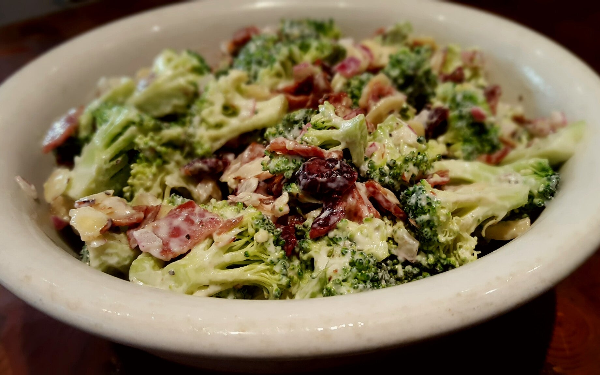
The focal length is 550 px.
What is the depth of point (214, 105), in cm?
19.6
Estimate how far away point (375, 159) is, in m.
0.169
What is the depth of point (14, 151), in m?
0.193
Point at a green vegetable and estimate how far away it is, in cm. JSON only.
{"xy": [222, 262], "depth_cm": 15.6}
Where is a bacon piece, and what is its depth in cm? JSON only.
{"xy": [177, 231], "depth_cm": 16.2}
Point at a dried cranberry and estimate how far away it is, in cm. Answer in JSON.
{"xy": [326, 176], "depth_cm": 15.8}
